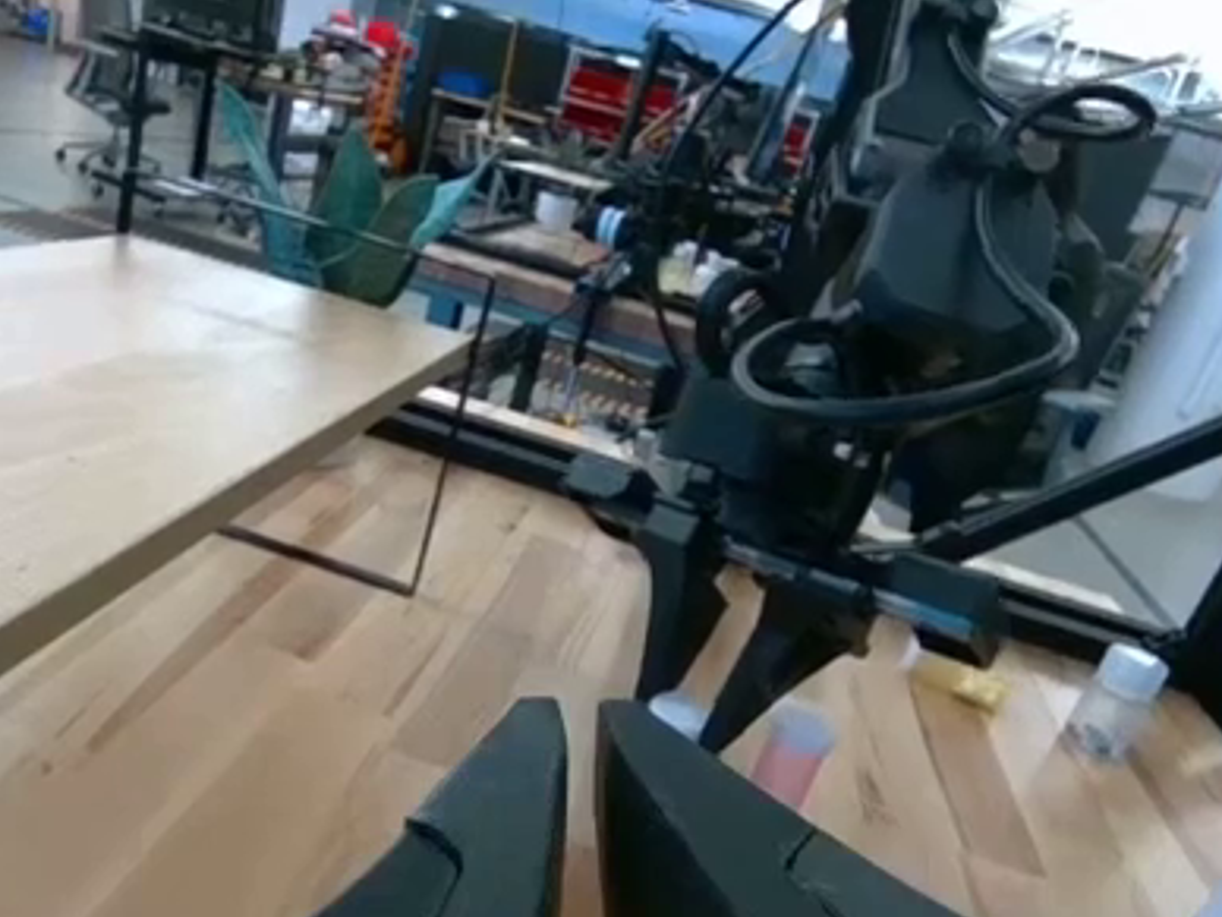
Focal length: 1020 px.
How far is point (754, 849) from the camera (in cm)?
7.2
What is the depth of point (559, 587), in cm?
62.5
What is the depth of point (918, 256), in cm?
34.4
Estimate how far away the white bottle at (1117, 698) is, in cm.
60.7
